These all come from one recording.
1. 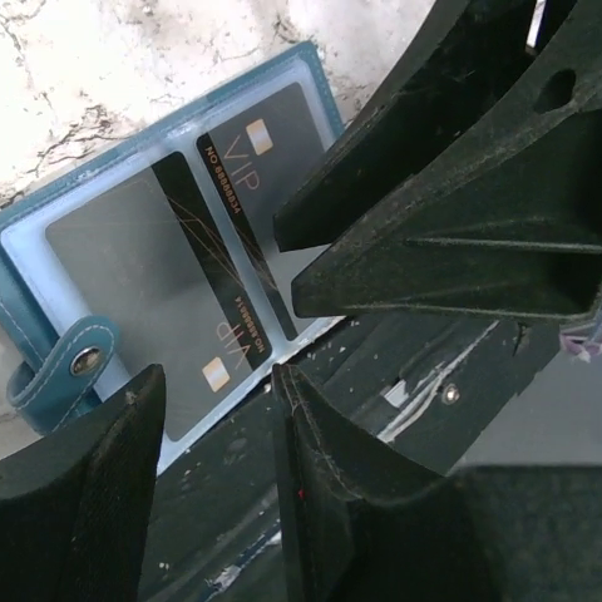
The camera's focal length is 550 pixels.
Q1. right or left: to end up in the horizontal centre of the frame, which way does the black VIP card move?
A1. right

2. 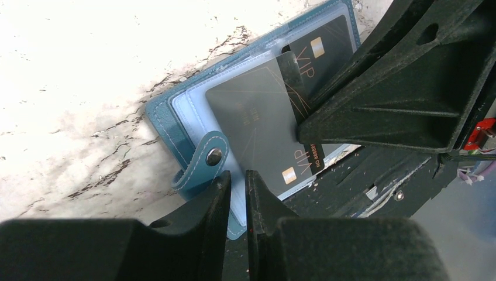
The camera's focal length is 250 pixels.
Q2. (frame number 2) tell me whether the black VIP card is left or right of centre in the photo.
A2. right

